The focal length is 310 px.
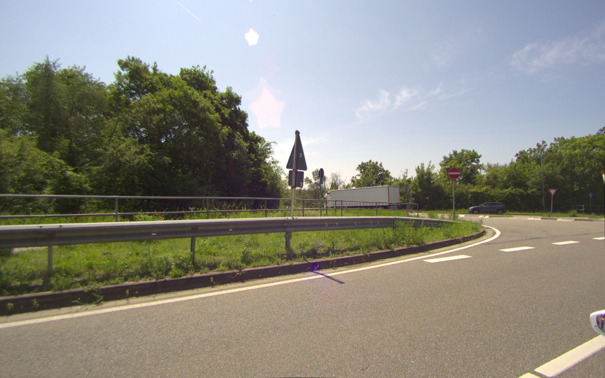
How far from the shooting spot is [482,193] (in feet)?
144

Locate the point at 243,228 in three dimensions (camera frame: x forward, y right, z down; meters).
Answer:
(6.03, -1.19, 0.69)

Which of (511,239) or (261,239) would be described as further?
(511,239)

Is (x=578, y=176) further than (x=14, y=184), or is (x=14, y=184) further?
(x=578, y=176)

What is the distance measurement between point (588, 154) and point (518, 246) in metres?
47.7

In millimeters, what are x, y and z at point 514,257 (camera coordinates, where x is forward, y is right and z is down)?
(7190, 4867, 1476)

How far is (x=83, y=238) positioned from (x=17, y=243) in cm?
73

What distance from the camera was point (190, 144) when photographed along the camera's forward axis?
2020 cm

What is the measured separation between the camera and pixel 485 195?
43978mm

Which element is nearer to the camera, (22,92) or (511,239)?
(511,239)

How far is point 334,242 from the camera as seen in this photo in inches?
289

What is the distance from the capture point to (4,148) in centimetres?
1260

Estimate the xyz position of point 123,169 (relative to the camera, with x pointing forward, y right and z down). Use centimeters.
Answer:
(1643, -957, -109)

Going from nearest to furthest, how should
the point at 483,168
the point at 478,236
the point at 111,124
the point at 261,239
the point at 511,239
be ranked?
the point at 261,239, the point at 511,239, the point at 478,236, the point at 111,124, the point at 483,168

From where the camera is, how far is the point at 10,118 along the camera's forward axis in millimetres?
20205

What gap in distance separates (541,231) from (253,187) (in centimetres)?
2161

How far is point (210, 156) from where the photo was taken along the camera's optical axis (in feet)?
80.5

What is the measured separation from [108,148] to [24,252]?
11666mm

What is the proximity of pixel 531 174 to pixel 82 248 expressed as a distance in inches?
2015

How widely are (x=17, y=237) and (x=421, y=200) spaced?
50825 mm

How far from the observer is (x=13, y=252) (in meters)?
5.58

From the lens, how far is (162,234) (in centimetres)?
518

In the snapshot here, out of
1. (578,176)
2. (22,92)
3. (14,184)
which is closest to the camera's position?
(14,184)
